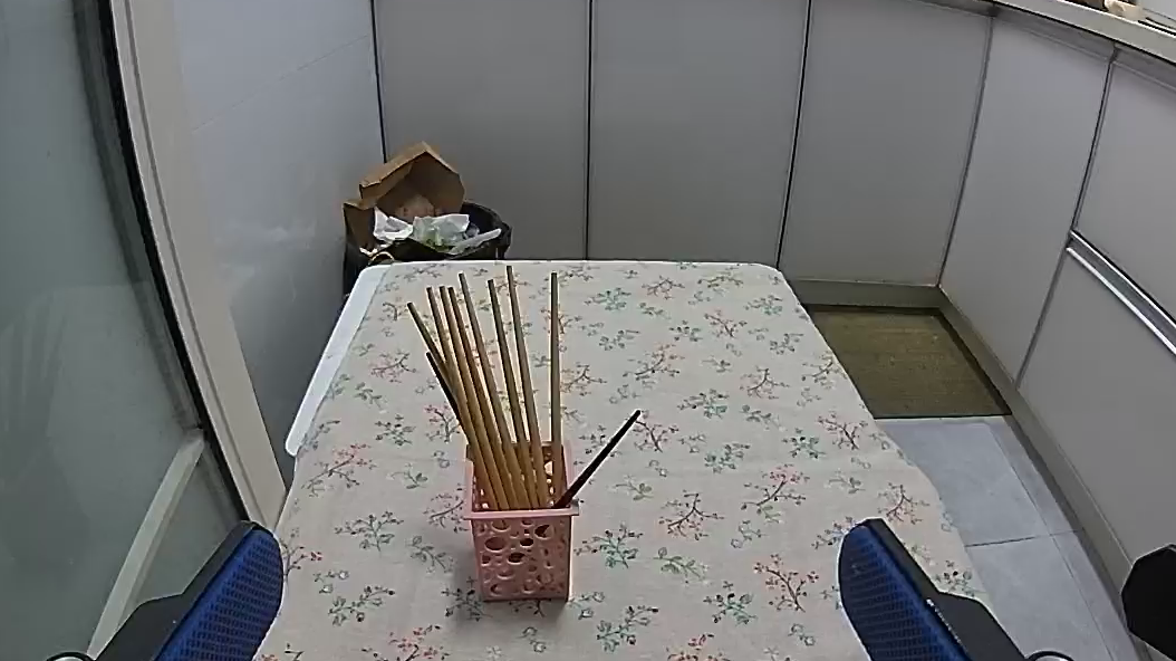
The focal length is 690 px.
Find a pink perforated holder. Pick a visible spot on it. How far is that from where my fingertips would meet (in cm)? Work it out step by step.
Where the fingertips would meet: at (562, 518), depth ≈ 13.1 cm
Pink perforated holder: at (518, 548), depth ≈ 46.8 cm
Ahead = object depth - fingertip depth = 46.8 - 13.1 = 33.7 cm
Right of the fingertips ≈ -3.2 cm
Down from the fingertips ≈ 11.3 cm
Total distance = √(ahead² + right² + down²) = √(33.7² + (-3.2)² + 11.3²) = 35.7 cm
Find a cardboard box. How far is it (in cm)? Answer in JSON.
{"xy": [412, 185], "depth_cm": 117.7}
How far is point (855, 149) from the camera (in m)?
1.246
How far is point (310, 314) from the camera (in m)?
0.972
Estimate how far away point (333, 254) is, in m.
1.052
